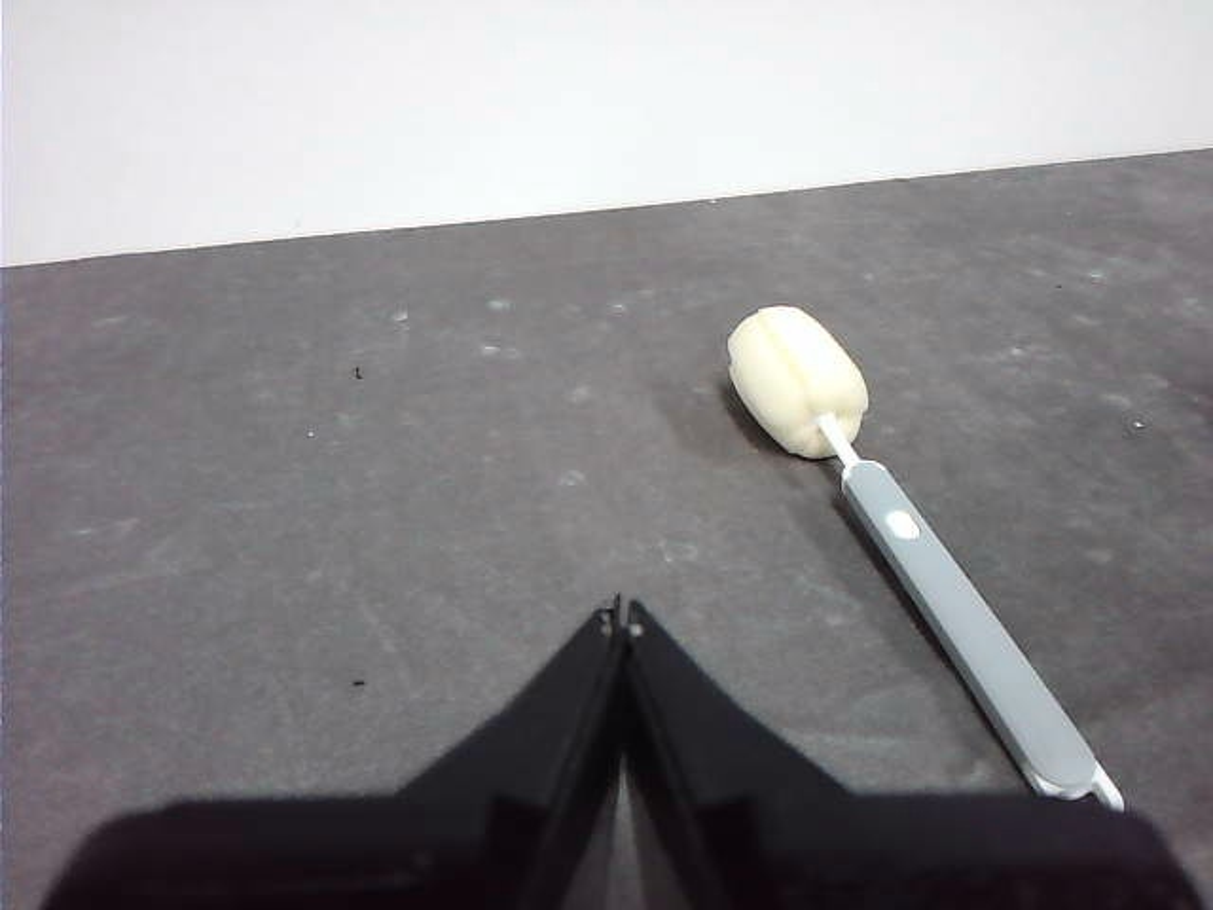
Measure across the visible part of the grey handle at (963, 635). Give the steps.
Real span: about 1.9 cm
Edges: (946, 647), (994, 616)
Span in pixels = sqrt((994 - 946)^2 + (647 - 616)^2) = 57 px
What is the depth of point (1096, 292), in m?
0.58
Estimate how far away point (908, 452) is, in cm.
41.2
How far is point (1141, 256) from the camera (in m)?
0.64
